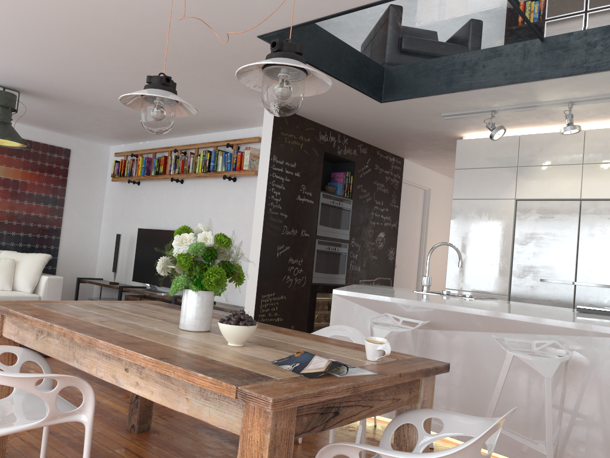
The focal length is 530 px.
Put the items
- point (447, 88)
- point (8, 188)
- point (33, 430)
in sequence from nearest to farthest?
point (33, 430), point (447, 88), point (8, 188)

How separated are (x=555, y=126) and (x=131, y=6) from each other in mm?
3780

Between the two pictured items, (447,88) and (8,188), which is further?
(8,188)

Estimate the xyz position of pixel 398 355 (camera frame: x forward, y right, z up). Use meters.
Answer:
(2.04, 0.36, -0.49)

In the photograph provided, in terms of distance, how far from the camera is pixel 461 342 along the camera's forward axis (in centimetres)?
330

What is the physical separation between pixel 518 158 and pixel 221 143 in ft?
10.6

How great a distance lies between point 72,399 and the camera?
3500mm

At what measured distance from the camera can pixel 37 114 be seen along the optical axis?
6414mm

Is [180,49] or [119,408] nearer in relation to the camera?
[119,408]

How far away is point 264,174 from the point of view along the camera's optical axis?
5.06m

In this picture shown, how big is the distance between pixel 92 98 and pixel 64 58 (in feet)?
3.81

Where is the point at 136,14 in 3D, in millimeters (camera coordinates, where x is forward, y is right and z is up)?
(3343, -1069, 1355)

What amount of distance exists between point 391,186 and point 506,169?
1.83 metres

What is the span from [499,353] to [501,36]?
225 centimetres

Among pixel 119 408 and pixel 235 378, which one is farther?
pixel 119 408

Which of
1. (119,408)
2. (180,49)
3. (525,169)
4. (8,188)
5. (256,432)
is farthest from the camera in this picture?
(8,188)

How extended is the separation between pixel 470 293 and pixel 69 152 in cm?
581

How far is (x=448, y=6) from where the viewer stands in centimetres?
347

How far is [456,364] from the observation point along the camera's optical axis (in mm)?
3312

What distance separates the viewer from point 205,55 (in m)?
3.93

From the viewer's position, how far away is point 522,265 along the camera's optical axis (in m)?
4.90

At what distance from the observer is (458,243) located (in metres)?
5.32

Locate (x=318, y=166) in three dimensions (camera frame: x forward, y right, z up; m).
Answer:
(5.58, 0.14, 0.66)
